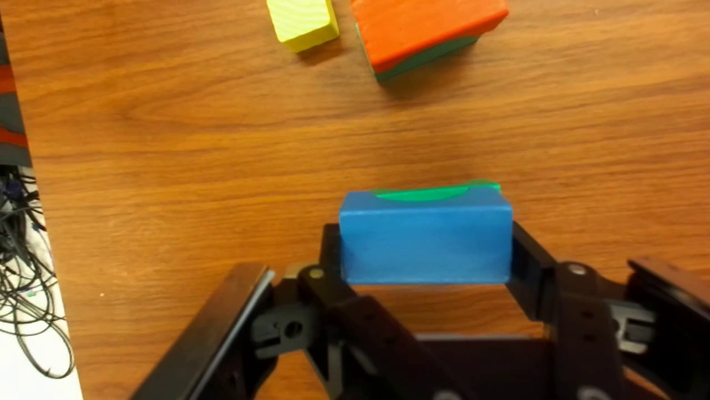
Prompt: Need the camera-distance difference: the blue block at <426, 247> minus the surface at <279, 342>. Report lengths in inches. Answer in JSON.
Response: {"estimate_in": 1.4}

Prompt: Give the depth of the surface at <584, 230> relative to the camera. Report lengths in inches. Answer in JSON.
Response: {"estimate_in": 9.3}

Prompt: I'd like the distance from the camera to the surface at <402, 313>. Report lengths in inches. Answer in JSON.
Response: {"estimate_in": 10.3}

Prompt: Which has the lower depth value, the surface at <283, 228> or the surface at <385, 263>? Answer in JSON.
Response: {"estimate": "surface at <385, 263>"}

Prompt: Please give distance of the surface at <385, 263> from the blue block at <426, 247>. Report lengths in inches. Answer in JSON.
Response: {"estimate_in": 0.6}

Prompt: quick q: the surface at <459, 210> under 8 inches from the cam? Answer in JSON.
Response: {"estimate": true}

Prompt: Would you say the surface at <358, 308> lies more than 1.7 inches from where the camera is? Answer in JSON.
Response: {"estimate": true}

